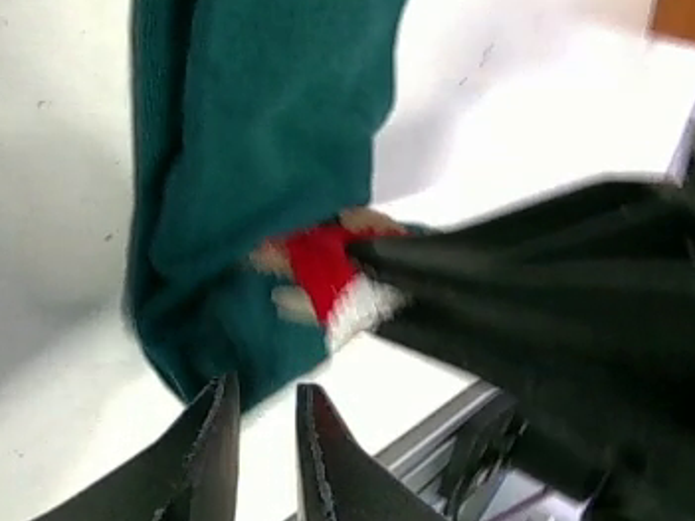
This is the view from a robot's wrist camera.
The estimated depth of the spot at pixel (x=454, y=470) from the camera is 0.46 metres.
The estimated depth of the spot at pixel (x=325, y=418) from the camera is 0.12 metres.
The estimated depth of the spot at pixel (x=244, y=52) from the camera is 0.17 metres.
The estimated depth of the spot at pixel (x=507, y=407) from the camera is 0.49 metres.
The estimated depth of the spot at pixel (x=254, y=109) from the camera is 0.17 metres.
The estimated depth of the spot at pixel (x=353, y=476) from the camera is 0.09 metres.
